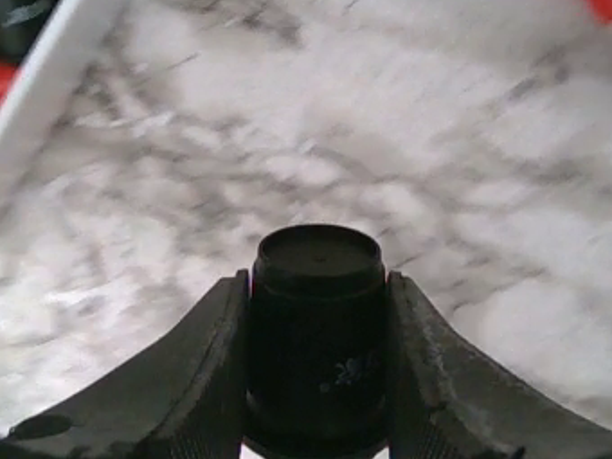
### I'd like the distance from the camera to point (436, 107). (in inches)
~12.4 in

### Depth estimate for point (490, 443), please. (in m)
~0.067 m

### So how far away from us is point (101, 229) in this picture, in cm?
~33.4 cm

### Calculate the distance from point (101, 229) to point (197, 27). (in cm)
~10.4 cm

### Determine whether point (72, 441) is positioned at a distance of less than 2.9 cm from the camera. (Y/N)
N

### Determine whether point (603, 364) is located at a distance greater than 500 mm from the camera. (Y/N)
N

